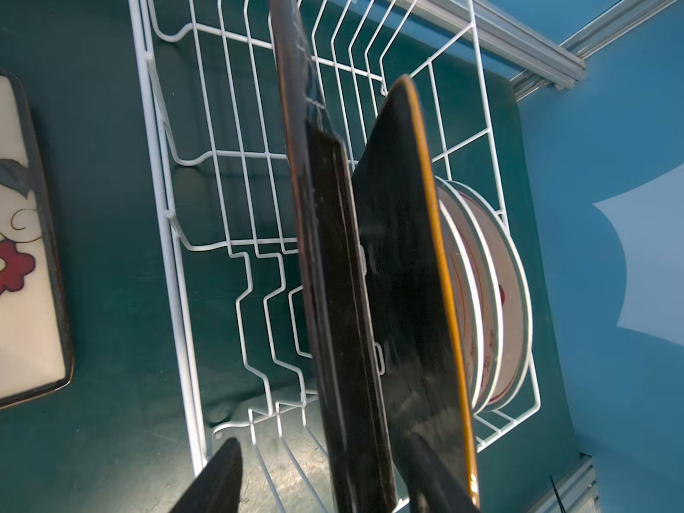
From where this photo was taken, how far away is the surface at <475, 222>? The camera is 186 mm from the surface at <475, 222>.
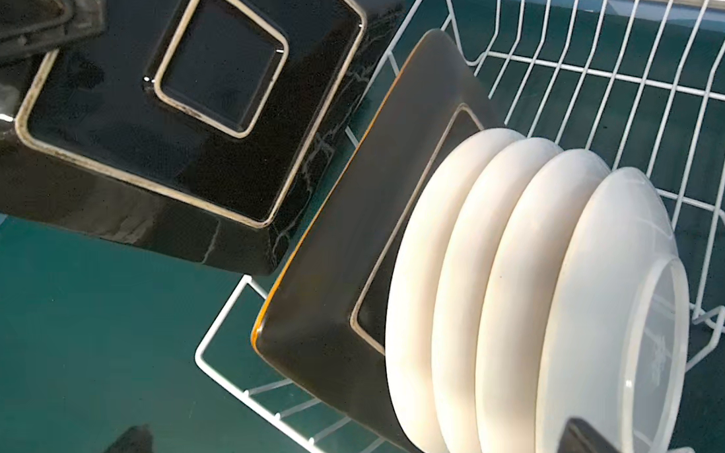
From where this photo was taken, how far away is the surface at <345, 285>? The camera is 219 mm from the surface at <345, 285>.
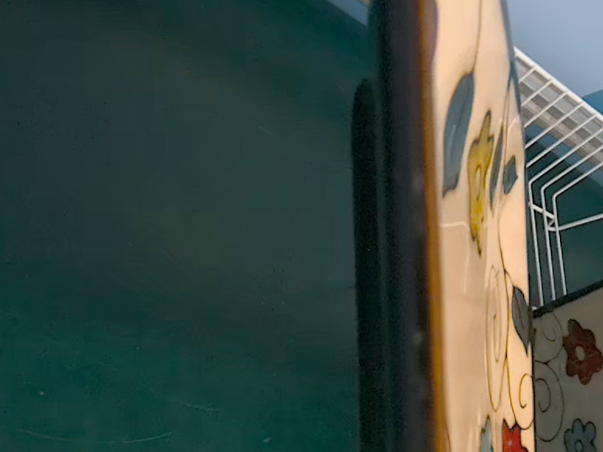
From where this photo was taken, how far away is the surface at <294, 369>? The camera is 378 mm from the surface at <294, 369>.
